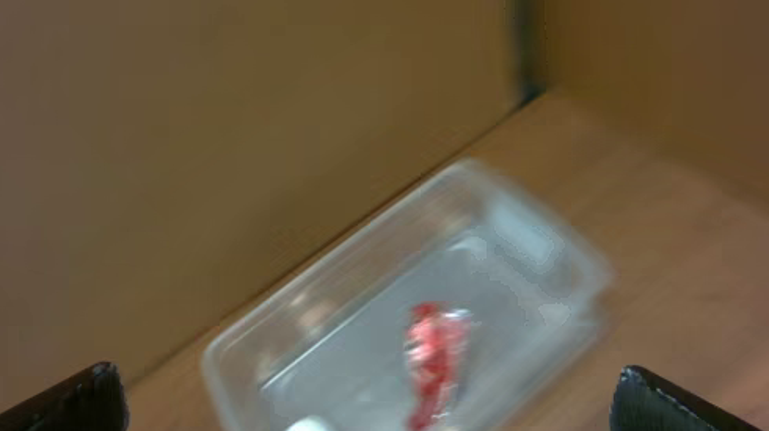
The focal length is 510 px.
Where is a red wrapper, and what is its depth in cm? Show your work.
Position in the image: (441, 325)
Endpoints: (406, 364), (458, 376)
Size in pixels = sqrt((458 - 406)^2 + (376 - 364)^2) = 53 px
Real size: about 5.1 cm
Distance = focal length * real size / size in pixels = 510 * 5.1 / 53 = 49.1 cm
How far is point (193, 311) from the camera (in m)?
0.576
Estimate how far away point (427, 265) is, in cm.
56.9
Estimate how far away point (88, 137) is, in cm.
39.4
